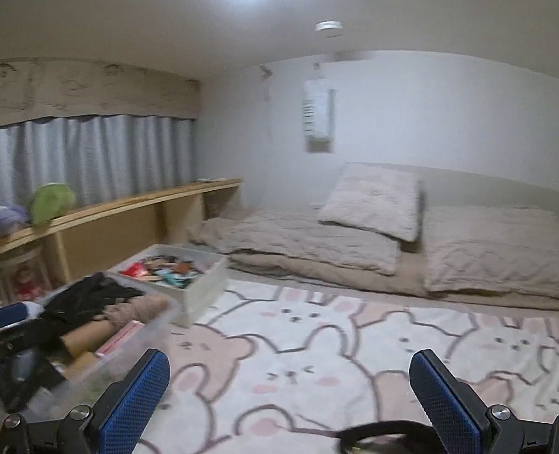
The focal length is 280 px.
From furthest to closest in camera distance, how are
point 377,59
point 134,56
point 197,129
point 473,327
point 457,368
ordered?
point 197,129, point 377,59, point 134,56, point 473,327, point 457,368

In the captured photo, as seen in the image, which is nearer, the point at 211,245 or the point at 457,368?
the point at 457,368

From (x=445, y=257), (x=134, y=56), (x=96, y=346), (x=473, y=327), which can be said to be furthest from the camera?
(x=134, y=56)

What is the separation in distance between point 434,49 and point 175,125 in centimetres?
137.8

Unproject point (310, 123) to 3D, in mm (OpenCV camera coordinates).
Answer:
(133, -473, 1232)

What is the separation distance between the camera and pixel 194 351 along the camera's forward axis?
0.618m

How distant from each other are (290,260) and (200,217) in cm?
50.9

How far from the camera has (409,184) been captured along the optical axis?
1.081m

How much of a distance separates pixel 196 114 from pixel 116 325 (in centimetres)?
147.9

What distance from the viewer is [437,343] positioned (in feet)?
1.867

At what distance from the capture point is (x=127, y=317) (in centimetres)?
38.2

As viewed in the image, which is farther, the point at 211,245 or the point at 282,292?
the point at 211,245

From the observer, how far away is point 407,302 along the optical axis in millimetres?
785

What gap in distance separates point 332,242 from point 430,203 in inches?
21.87

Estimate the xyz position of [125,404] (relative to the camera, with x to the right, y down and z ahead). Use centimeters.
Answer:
(-5.2, 5.5, 6.9)

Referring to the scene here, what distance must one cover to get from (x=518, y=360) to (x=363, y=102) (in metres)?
1.187

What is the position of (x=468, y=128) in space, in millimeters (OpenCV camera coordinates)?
(832, -480, 1026)

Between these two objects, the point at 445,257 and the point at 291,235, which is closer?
the point at 445,257

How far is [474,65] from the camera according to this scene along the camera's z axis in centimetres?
92.6

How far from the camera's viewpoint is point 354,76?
1.190 m

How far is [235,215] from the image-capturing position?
1388 millimetres

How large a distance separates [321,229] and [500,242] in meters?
0.681

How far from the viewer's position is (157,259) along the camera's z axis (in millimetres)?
951
